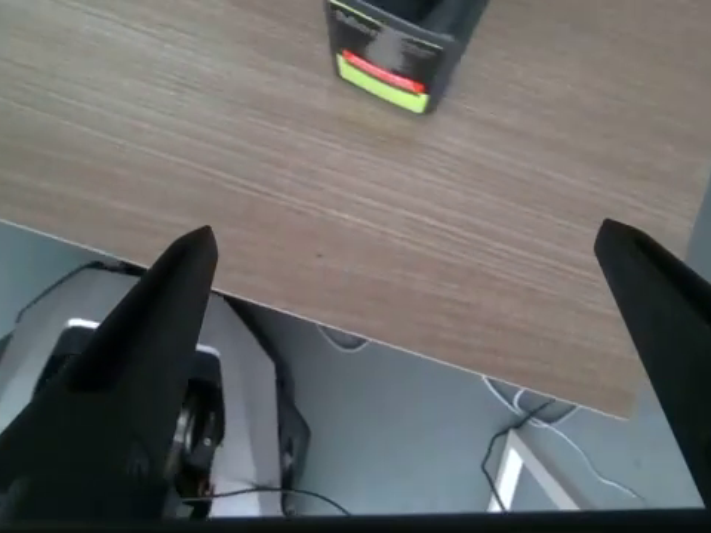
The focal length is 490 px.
How far into the scene is the point at (234, 202), counting from the camera? In centimeters, please.
29.2 centimetres.

In this picture, how far from the camera is the point at (122, 218)? In centimeters, please.
29.2 centimetres.

For this image, determine the depth of the point at (539, 366). In centimeters, please.
29.2 centimetres.

Estimate the distance that separates the point at (539, 366) and the point at (134, 243). In centimeters, please.
25.7 centimetres.

Give me the depth of the point at (696, 45). In centimeters, please.
28.9 centimetres.

Guess how far the point at (134, 243) is from the lens. In centimeters, please.
29.2 centimetres.

how far away is the point at (122, 218) from the point at (525, 357)
In centimeters, please.
25.8 centimetres.

Compute the depth of the point at (525, 357) in camera coordinates. In centimeters, please.
29.2 centimetres.

